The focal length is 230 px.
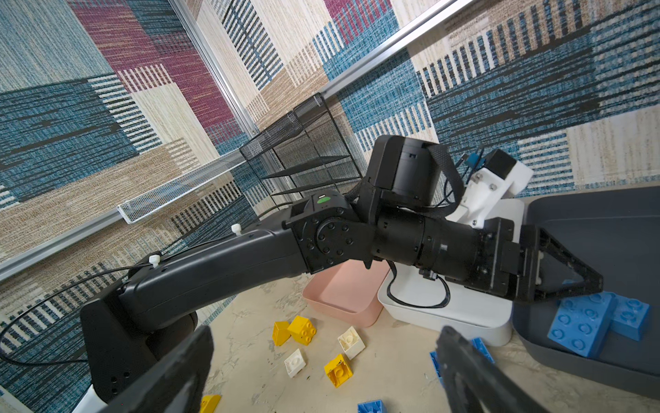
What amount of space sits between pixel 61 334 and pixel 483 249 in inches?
34.62

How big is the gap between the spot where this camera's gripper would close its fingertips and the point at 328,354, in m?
0.361

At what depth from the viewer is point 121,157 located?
65.8cm

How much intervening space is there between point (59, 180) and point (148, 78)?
14.22 inches

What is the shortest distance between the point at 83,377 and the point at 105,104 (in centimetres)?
66.3

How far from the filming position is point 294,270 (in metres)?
0.231

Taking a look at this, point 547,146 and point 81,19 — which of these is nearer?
point 547,146

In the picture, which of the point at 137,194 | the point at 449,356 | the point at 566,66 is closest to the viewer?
the point at 449,356

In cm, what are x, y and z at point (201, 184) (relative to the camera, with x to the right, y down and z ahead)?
(-38.9, -5.5, 72.4)

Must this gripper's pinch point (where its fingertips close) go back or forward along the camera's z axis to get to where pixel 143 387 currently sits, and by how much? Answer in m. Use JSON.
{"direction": "back", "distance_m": 0.033}

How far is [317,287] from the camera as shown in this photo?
0.543m

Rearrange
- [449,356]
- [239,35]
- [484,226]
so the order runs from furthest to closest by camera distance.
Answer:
[239,35], [484,226], [449,356]

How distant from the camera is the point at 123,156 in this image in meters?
0.662

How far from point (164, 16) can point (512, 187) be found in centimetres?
106.8

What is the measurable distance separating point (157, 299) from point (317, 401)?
265mm

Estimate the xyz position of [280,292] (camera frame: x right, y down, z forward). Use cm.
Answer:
(-12.8, 23.1, 64.5)

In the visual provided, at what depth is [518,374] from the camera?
256 millimetres

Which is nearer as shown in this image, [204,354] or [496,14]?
[204,354]

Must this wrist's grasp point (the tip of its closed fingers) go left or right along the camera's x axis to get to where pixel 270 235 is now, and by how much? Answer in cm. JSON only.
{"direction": "left", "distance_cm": 5.3}

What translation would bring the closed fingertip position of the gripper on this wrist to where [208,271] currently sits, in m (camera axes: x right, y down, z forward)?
(-0.116, 0.012, 0.135)

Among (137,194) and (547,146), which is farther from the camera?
(137,194)

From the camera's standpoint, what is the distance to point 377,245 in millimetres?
241

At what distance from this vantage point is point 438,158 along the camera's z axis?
0.695 feet

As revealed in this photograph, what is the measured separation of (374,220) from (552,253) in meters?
0.160

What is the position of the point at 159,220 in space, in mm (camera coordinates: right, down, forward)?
(-506, 46, 702)

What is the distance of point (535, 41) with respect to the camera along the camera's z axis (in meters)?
0.389

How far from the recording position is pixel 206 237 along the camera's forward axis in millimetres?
787
